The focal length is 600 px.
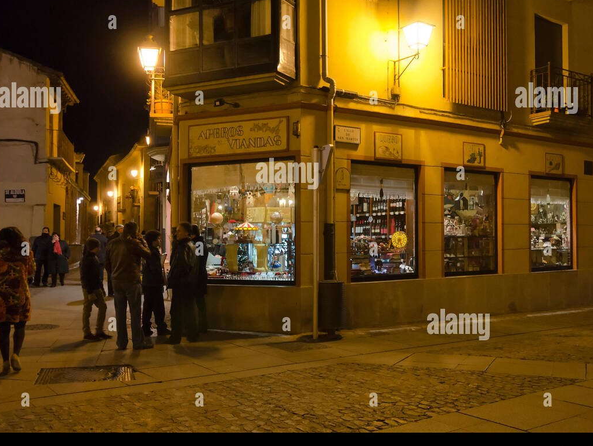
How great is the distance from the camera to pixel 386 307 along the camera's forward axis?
37.6 feet

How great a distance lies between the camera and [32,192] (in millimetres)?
23734

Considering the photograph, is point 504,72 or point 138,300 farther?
point 504,72

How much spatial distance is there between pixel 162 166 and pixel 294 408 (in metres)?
16.2

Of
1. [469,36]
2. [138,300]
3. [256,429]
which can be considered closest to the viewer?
[256,429]

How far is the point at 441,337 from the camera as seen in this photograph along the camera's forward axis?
10.6 metres

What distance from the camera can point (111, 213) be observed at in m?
52.2

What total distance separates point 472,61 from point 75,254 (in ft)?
77.0

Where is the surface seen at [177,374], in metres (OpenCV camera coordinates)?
(-1.48, 1.88, 7.56)

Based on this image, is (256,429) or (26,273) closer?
(256,429)

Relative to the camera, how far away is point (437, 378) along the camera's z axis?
290 inches

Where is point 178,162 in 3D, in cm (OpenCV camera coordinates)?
(-228, -116, 1160)

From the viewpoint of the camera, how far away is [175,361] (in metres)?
8.32

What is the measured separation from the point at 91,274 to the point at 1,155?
1608 cm

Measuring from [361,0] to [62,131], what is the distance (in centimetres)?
2177

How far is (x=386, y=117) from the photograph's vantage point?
11.5 meters

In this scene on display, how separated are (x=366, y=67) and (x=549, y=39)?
20.4 ft

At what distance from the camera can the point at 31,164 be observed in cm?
2369

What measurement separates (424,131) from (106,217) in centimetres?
4794

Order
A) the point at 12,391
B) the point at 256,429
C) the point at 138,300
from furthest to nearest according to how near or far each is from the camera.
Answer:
1. the point at 138,300
2. the point at 12,391
3. the point at 256,429

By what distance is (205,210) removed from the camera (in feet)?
37.2

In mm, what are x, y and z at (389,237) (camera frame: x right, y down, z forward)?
(1818, 286, 11837)

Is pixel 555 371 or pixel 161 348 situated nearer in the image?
pixel 555 371
